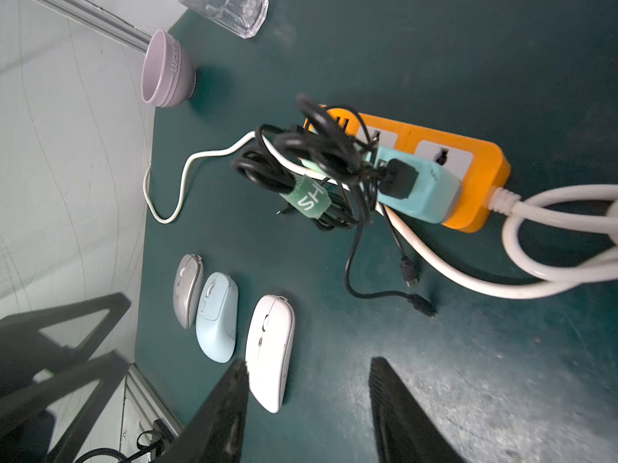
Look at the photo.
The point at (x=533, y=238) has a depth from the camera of 16.0 centimetres.
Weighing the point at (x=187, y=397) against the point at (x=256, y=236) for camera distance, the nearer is the point at (x=256, y=236).
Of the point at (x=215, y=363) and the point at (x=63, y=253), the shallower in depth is the point at (x=215, y=363).
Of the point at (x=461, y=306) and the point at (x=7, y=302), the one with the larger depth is the point at (x=7, y=302).
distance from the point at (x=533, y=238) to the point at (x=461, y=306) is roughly 5.7 centimetres
